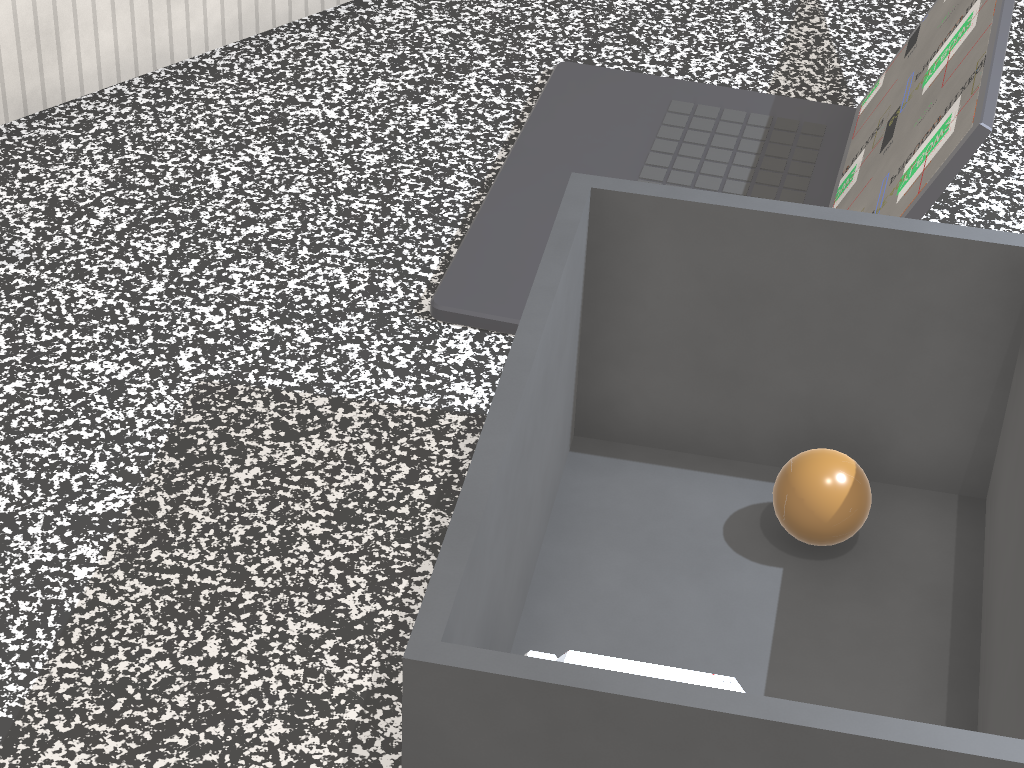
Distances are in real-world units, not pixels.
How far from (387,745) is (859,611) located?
0.263 metres

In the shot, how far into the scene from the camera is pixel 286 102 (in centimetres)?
153.8

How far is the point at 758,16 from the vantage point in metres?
1.673

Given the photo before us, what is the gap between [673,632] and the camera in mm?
1109

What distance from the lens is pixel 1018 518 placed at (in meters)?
1.019

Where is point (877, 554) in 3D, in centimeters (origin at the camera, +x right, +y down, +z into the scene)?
(19.8, 9.2, 116.4)

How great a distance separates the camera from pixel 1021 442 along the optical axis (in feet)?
3.473

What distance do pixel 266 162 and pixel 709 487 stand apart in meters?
0.439

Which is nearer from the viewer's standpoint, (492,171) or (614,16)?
(492,171)

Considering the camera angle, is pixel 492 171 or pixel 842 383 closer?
pixel 842 383

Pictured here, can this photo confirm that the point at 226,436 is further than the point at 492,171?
No

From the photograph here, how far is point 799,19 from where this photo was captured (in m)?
1.672

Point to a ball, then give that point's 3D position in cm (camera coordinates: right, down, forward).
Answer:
[822, 497], at (16.4, 6.0, 113.4)

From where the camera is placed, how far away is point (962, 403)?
117.1cm

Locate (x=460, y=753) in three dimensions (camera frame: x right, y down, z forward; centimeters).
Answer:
(-2.1, 15.0, 87.4)

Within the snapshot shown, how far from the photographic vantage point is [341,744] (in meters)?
1.042

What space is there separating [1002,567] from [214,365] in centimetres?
48.6

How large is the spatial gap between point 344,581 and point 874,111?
1.806 feet
